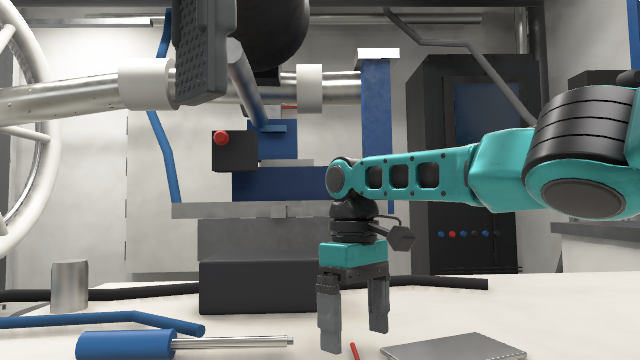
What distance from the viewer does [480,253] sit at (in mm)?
3218

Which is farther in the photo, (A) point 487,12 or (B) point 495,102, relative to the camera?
(A) point 487,12

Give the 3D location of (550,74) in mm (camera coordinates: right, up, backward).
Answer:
(2187, 1001, -3717)

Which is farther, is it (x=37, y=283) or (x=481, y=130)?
(x=37, y=283)

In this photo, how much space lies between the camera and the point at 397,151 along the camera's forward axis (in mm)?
3934

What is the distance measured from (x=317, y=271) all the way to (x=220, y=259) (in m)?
0.201

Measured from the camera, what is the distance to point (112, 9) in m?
3.951

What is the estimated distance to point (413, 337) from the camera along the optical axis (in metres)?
0.638

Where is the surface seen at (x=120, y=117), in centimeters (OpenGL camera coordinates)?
(-197.6, 61.9, -388.2)

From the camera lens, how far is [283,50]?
5.042ft

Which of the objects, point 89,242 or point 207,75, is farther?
point 89,242

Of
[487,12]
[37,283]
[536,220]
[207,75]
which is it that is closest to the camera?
[207,75]

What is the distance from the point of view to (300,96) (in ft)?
6.518

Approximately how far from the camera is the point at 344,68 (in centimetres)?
397.5

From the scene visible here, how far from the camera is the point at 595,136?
26.8cm

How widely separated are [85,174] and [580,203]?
4.334 meters

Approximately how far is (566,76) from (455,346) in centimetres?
372.0

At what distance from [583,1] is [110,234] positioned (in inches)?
185.56

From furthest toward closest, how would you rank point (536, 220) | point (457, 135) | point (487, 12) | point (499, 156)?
point (487, 12)
point (457, 135)
point (536, 220)
point (499, 156)

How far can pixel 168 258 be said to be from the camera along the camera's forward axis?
3.677 m

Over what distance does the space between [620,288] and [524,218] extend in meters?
2.315

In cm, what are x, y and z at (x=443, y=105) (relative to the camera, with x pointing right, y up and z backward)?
(102.5, 61.8, -325.1)

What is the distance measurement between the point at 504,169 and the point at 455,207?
3064mm
